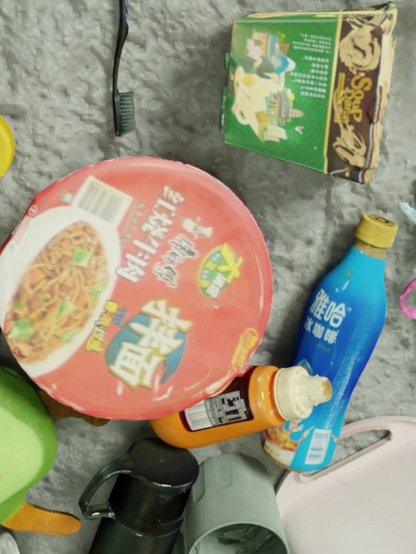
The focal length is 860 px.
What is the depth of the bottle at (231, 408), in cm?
67.7
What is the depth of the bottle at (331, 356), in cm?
69.9
